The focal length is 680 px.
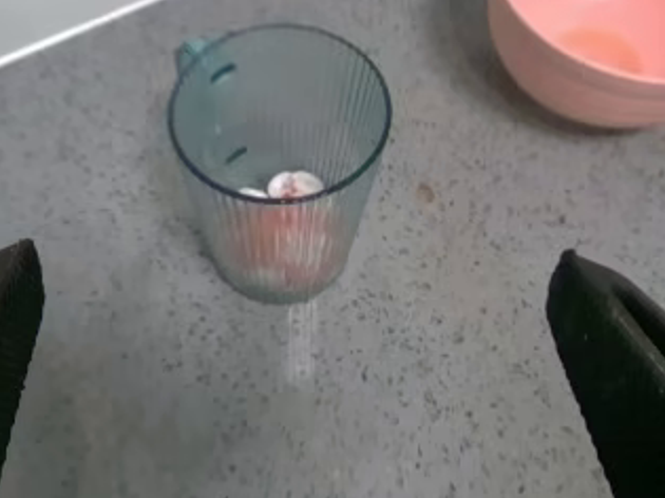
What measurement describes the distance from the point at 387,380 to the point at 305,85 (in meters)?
0.139

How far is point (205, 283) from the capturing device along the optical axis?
0.339 m

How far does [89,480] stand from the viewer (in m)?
0.289

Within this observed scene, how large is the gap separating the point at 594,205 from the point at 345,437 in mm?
181

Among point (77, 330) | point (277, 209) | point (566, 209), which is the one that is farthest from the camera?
point (566, 209)

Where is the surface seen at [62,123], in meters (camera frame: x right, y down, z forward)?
(-0.155, -0.072, 0.380)

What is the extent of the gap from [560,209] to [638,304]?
0.275 meters

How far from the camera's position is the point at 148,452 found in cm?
29.8

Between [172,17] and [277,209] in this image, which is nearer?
[277,209]

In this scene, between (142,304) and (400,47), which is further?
(400,47)

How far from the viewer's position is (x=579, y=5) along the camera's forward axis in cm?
41.7

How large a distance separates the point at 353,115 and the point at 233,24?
0.543ft

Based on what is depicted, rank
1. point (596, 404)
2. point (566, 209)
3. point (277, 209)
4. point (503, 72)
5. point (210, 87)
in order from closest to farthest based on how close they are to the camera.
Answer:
point (596, 404)
point (277, 209)
point (210, 87)
point (566, 209)
point (503, 72)

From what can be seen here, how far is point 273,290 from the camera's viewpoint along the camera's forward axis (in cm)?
32.2

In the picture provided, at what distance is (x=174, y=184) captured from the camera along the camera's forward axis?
36.6 cm

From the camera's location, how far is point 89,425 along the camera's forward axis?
0.301 m

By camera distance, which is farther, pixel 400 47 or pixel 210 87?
pixel 400 47

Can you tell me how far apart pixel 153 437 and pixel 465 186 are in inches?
8.14

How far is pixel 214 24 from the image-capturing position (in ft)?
1.383

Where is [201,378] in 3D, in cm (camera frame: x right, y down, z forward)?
(-6.2, 6.2, 31.6)

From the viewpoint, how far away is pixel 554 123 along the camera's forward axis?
15.79 inches

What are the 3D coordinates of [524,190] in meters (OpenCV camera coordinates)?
(0.099, -0.030, 0.379)

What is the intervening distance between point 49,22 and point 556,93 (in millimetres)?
287
